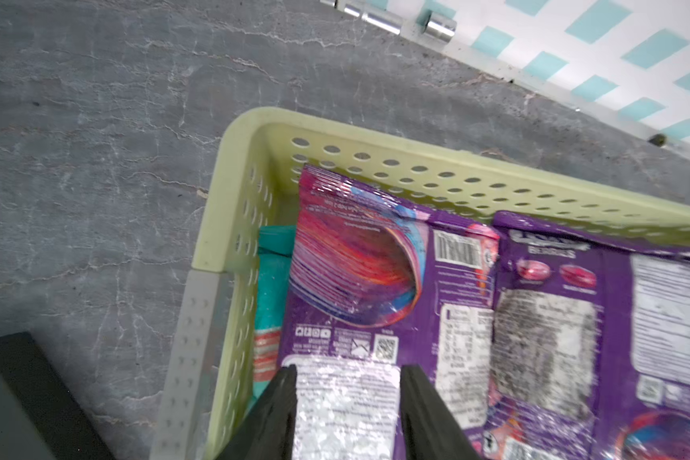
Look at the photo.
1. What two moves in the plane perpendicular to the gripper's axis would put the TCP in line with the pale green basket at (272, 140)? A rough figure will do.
left: 32 mm and up: 68 mm
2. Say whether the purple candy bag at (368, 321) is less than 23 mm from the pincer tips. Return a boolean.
false
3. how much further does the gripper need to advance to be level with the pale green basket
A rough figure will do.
65 mm
